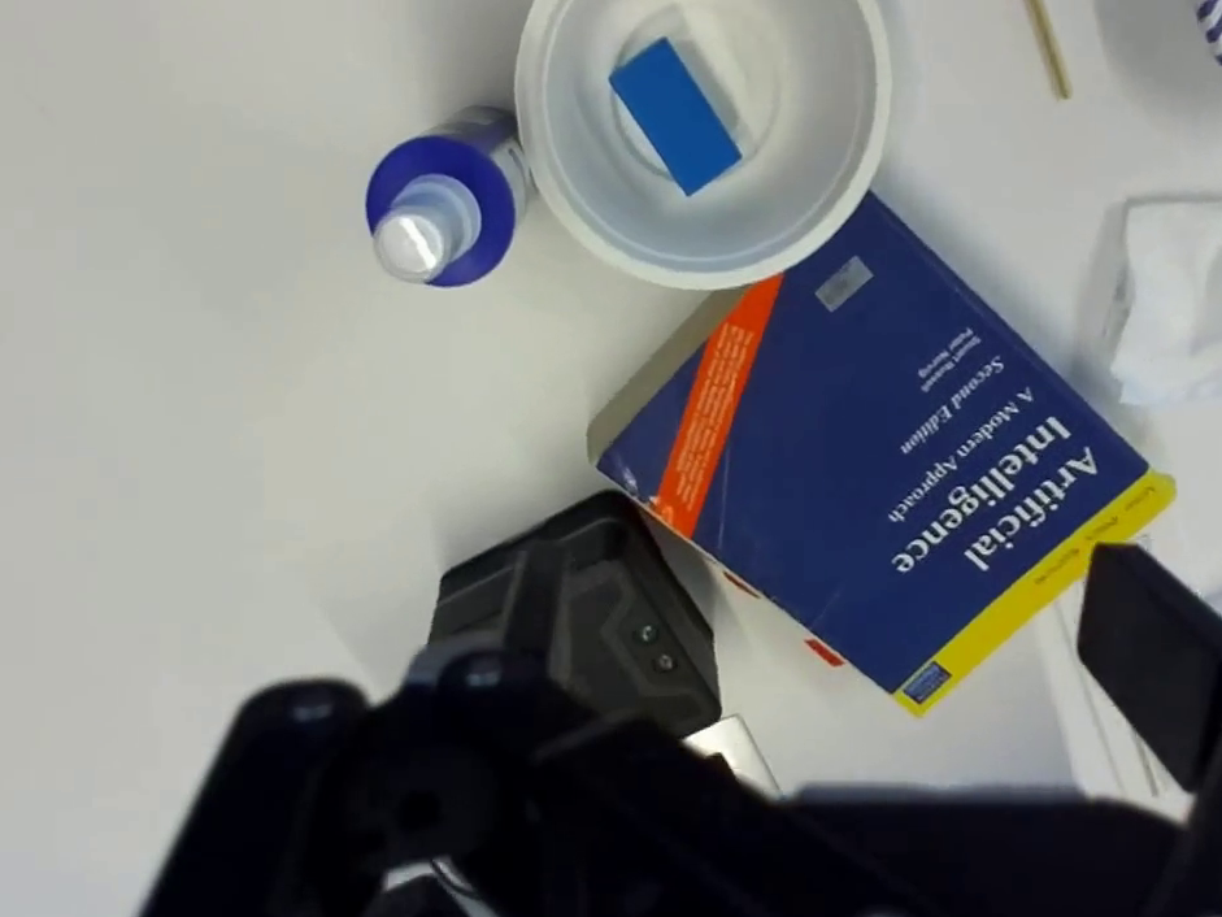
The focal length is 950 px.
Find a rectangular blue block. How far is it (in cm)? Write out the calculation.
Location: (677, 117)
Endpoints: (635, 55), (716, 177)
Size in pixels = √((716 − 635)² + (177 − 55)²) = 146 px
Real size ≈ 6.4 cm
Distance = focal length × real size ÷ size in pixels = 950 × 6.4 ÷ 146 = 41.6 cm
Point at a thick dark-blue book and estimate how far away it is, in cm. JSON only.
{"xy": [885, 429], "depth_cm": 48.2}
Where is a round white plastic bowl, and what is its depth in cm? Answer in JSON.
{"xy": [808, 195], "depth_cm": 43.6}
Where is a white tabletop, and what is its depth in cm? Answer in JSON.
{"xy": [130, 429], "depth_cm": 51.6}
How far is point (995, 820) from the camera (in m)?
0.093
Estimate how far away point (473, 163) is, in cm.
33.1
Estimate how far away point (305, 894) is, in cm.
8.2
